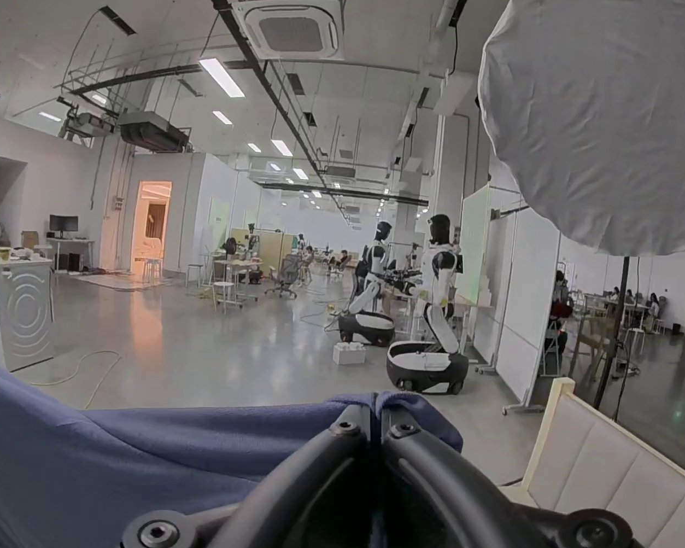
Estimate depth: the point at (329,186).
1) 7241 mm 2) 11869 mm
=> 1
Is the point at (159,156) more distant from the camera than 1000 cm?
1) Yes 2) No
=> 2
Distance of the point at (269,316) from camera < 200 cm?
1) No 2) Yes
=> 1
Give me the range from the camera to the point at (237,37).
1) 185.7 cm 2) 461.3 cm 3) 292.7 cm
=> 3
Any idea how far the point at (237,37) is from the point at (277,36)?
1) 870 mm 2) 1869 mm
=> 1
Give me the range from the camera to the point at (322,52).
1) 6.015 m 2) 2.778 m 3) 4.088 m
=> 2
